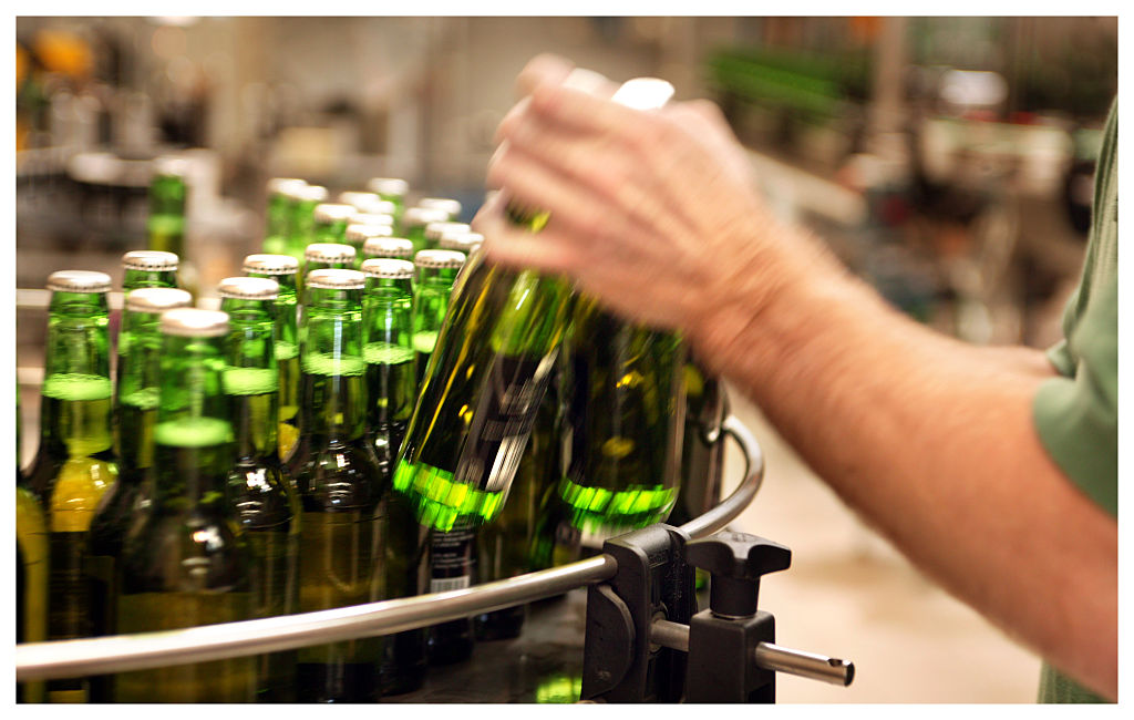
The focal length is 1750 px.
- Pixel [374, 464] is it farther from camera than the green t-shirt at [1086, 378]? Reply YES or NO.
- YES
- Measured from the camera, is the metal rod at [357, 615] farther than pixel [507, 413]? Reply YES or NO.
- NO
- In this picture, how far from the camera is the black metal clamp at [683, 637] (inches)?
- 41.8 in
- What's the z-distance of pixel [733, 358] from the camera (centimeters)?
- 101.5 cm
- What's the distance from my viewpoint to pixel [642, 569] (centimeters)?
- 106.0 cm
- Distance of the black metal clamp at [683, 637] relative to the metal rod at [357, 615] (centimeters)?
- 21.4 cm
